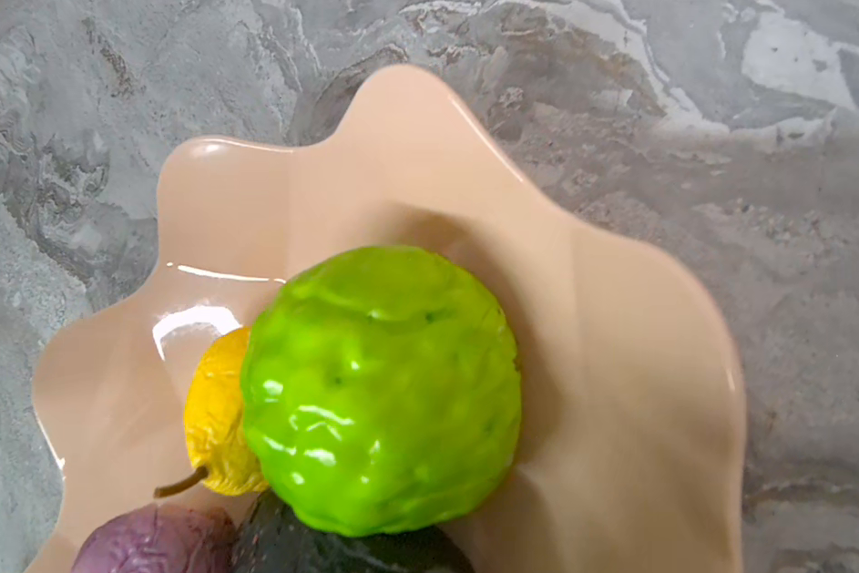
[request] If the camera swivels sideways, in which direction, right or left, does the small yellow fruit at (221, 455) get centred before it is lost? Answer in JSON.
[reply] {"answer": "left"}
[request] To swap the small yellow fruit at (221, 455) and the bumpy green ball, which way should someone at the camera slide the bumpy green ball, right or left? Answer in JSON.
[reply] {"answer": "left"}
